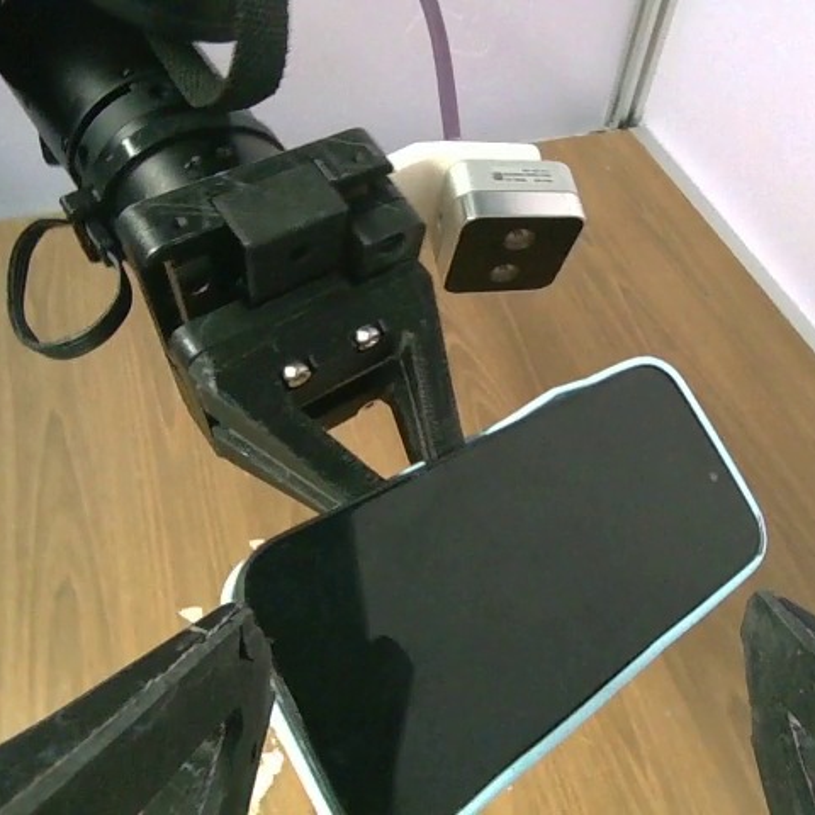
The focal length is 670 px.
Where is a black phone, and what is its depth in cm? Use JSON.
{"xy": [450, 620], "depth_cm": 15.7}
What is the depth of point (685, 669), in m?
0.394
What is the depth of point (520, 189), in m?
0.201
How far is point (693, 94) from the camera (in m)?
0.650
